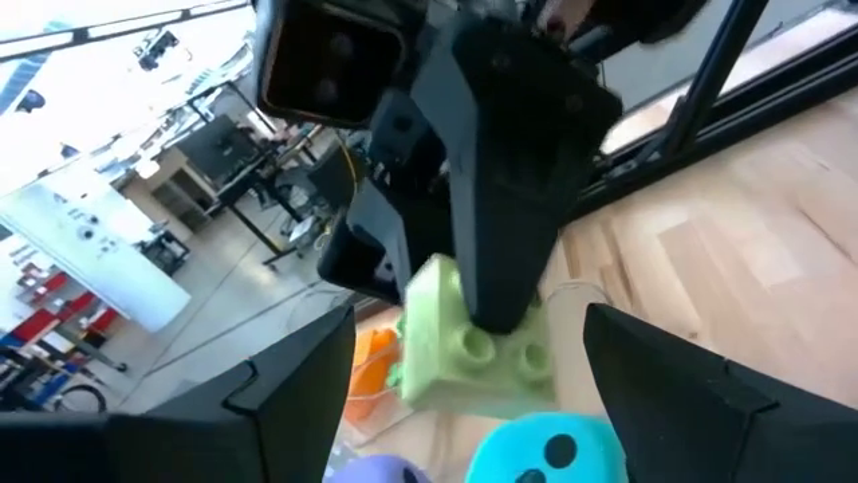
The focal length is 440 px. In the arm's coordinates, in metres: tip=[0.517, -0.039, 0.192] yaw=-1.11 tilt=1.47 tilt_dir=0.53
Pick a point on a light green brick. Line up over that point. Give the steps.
Light green brick: at (472, 352)
Going straight down, the gripper lands at: (472, 321)
Offset right in the picture ≈ 0.001 m
Offset up in the picture ≈ -0.017 m
Picture right, in the arm's axes = (cos(yaw), sin(yaw)) = (cos(-1.11), sin(-1.11)) = (0.445, -0.896)
Picture up, in the arm's axes = (-sin(yaw), cos(yaw)) = (0.896, 0.445)
Move = offset right × picture right + offset up × picture up = 0.001 × (0.445, -0.896) + (-0.017) × (0.896, 0.445) = (-0.015, -0.008) m
New position = tip + move = (0.517, -0.039) + (-0.015, -0.008) = (0.502, -0.047) m
Length of the move = √((-0.015)² + (-0.008)²) = 0.017 m
Lined up before the move (within 0.02 m)? 0.017 < 0.02, so yes
